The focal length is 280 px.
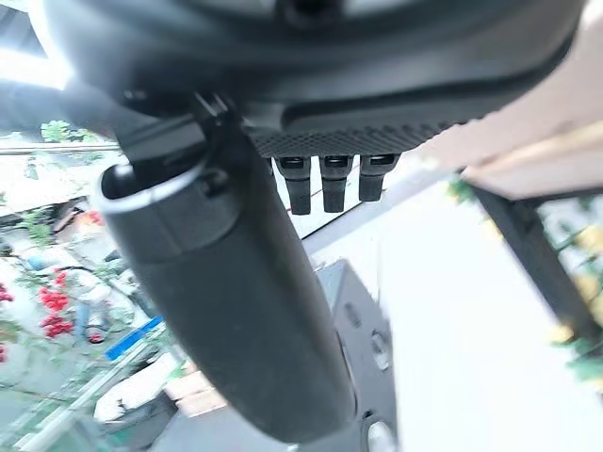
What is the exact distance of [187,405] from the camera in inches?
39.48

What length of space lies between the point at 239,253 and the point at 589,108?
1.081 ft

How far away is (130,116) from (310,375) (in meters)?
0.07

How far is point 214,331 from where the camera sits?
0.207ft

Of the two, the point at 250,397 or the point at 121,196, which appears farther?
the point at 250,397

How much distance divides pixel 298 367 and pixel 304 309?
0.051ft

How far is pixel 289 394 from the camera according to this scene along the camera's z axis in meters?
0.07

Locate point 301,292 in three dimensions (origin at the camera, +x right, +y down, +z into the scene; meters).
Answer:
(0.000, 0.014, 0.066)

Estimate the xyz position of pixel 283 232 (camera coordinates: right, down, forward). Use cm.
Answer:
(-0.4, -0.1, 6.3)

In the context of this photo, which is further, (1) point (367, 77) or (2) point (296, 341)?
(2) point (296, 341)

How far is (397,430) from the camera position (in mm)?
941

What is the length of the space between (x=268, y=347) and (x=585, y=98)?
322 mm

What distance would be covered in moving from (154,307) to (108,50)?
48 millimetres

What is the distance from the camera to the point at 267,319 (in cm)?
6.4

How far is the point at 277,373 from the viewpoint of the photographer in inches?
2.77

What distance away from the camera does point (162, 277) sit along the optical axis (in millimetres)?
56

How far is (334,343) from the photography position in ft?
0.26

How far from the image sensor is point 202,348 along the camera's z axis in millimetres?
65

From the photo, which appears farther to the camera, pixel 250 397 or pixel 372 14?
pixel 250 397

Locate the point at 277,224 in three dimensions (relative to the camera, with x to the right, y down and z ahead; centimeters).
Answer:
(-0.5, -0.2, 6.1)

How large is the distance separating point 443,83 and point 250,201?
0.124ft
